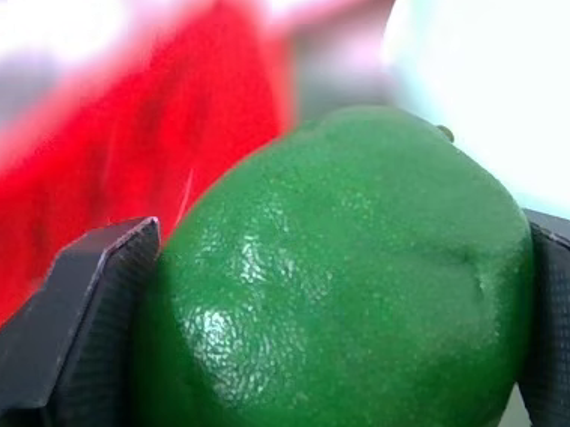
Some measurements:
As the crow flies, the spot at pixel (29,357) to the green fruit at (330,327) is 3.2 centimeters.
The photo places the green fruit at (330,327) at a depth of 6.7 centimeters.
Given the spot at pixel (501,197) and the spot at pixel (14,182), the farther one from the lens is the spot at pixel (14,182).
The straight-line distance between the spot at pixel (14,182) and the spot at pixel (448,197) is 12.0 centimeters.
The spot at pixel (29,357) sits 6.0 centimeters from the camera.
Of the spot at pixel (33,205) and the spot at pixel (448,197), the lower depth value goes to the spot at pixel (448,197).
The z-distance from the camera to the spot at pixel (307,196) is 7.6 centimeters.
